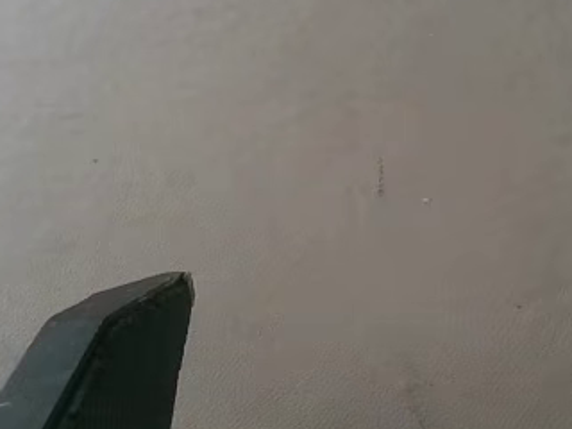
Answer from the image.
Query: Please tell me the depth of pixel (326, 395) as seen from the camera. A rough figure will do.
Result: ~11 centimeters
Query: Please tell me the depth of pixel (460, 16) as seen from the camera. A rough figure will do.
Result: ~16 centimeters
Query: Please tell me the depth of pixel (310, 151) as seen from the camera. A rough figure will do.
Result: ~14 centimeters
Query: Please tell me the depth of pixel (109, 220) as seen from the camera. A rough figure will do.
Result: ~14 centimeters
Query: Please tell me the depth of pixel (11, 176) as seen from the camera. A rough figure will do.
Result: ~15 centimeters
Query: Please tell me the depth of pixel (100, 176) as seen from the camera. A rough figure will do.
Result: ~15 centimeters
